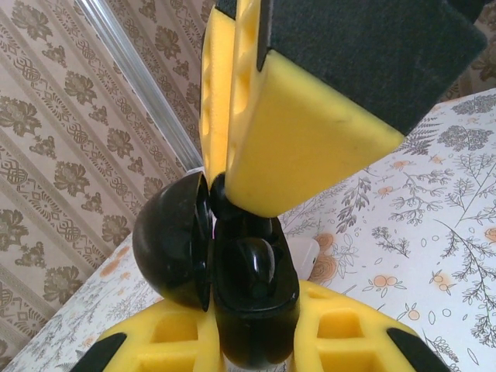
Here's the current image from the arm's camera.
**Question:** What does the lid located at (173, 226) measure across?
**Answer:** 18 mm

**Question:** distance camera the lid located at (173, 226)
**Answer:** 66 mm

